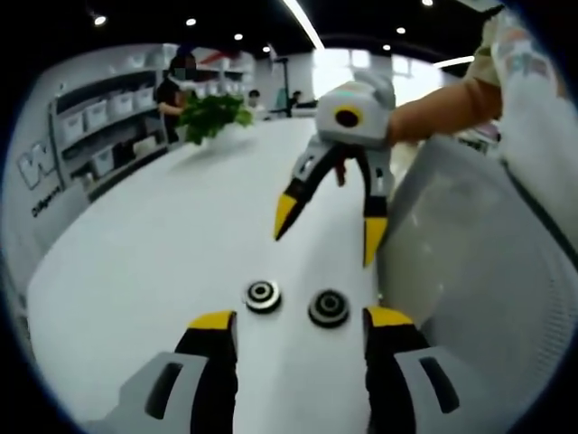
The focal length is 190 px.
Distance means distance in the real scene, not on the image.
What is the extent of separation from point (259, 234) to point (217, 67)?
3518 millimetres

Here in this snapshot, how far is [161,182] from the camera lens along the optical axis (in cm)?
57.7

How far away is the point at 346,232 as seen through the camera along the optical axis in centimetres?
30.9

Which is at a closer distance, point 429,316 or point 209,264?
point 429,316

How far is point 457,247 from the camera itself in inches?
6.51

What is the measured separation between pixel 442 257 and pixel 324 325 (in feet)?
0.542

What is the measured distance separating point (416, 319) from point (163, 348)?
31.3cm

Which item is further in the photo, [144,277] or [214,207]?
[214,207]

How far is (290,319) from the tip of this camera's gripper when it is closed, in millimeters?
94

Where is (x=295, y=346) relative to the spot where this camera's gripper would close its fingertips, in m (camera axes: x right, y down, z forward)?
(-0.004, 0.069, 0.053)

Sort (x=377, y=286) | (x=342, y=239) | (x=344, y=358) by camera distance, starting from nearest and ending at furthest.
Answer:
(x=344, y=358) < (x=377, y=286) < (x=342, y=239)

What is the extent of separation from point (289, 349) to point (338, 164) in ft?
0.725

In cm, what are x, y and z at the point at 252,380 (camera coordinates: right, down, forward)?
(-4.2, 15.4, 13.8)

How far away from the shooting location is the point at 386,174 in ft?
0.585

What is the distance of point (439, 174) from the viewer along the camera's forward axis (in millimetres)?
212

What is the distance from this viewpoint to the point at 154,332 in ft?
0.545

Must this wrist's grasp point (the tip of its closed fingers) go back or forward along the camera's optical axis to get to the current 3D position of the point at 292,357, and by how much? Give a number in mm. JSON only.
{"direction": "forward", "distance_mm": 43}

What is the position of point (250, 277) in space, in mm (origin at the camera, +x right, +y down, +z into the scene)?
(-60, 73, 246)

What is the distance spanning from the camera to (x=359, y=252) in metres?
0.272

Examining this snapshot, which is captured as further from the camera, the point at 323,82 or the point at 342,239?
the point at 323,82

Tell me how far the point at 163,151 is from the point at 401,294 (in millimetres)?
2905

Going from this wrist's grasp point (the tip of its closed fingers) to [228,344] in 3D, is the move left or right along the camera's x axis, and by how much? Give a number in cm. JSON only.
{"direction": "left", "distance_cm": 3.5}

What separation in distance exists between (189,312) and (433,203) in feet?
1.180

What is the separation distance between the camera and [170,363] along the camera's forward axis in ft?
0.164

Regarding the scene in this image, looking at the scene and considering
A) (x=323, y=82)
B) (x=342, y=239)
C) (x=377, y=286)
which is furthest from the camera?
(x=323, y=82)

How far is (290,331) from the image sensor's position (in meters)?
0.183

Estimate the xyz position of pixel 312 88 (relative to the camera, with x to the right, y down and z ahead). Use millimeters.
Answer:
(397, -3104, 3661)
